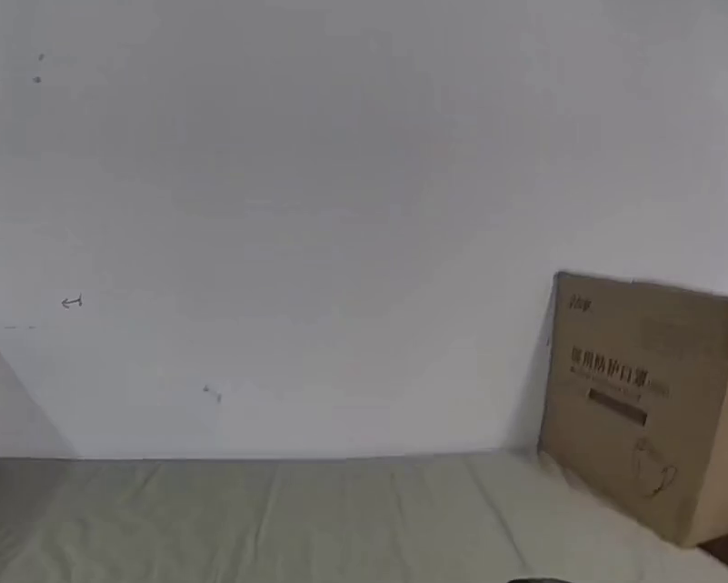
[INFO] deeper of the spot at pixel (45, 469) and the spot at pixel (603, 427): spot at pixel (603, 427)
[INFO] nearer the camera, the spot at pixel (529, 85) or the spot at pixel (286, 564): spot at pixel (286, 564)
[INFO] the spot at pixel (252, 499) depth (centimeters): 97.5
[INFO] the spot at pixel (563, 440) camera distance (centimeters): 133.7
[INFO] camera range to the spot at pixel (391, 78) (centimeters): 123.2
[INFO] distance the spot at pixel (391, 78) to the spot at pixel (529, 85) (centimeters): 40.4
